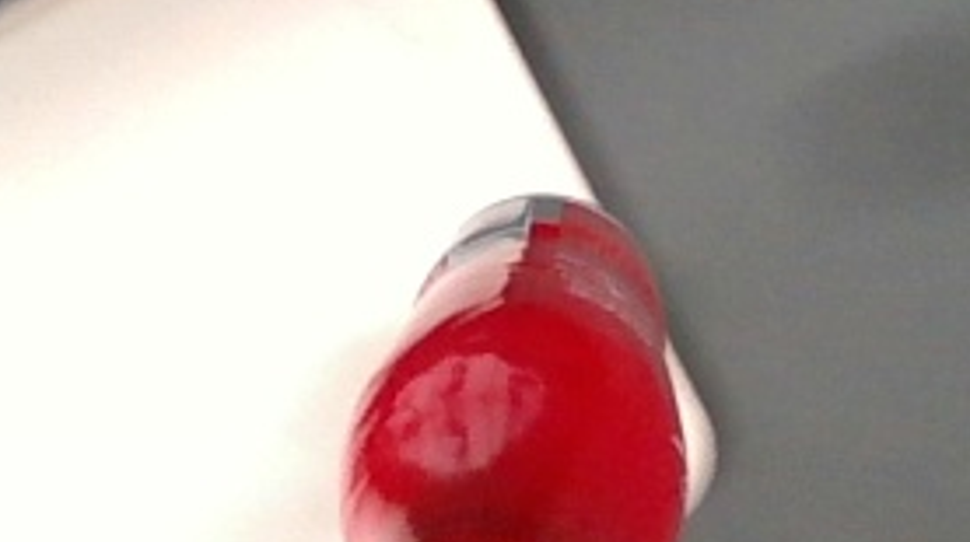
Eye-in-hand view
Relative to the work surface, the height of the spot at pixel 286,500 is 0.000 metres.
